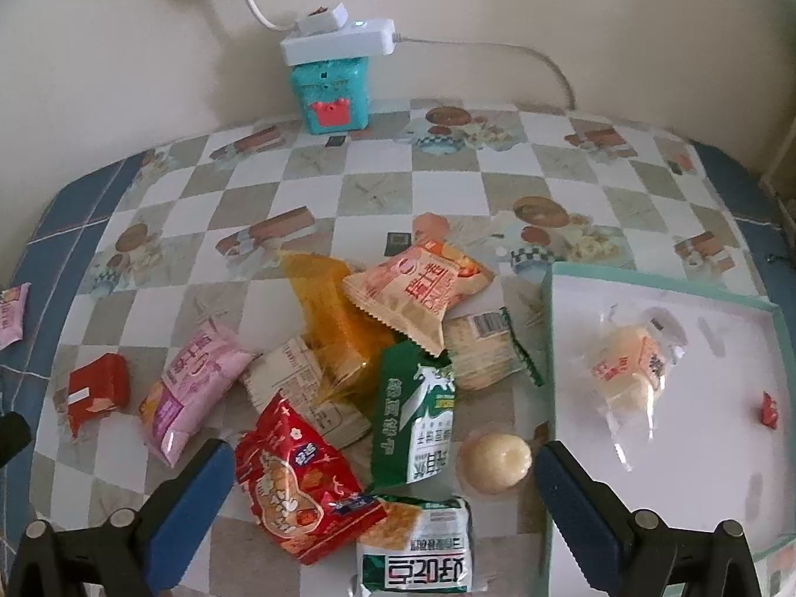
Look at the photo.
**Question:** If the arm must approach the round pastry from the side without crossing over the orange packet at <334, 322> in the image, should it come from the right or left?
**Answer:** Right.

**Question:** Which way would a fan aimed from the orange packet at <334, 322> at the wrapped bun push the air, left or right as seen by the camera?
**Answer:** Right.

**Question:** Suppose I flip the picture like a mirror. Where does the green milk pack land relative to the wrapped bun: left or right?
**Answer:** Right.

